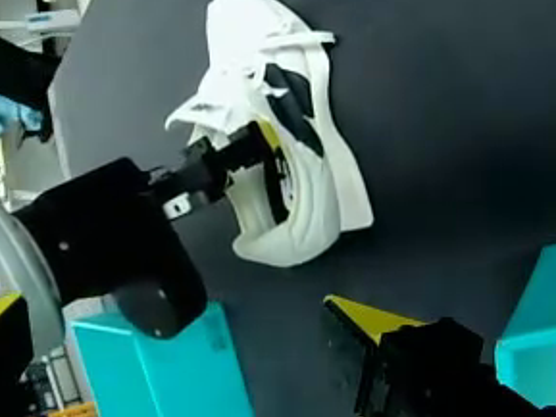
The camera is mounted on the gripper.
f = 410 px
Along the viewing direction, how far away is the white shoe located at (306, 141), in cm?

34.1 cm

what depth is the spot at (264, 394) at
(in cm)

53.7 cm

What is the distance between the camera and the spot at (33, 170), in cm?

279.2 cm

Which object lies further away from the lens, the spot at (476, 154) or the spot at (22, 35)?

the spot at (22, 35)

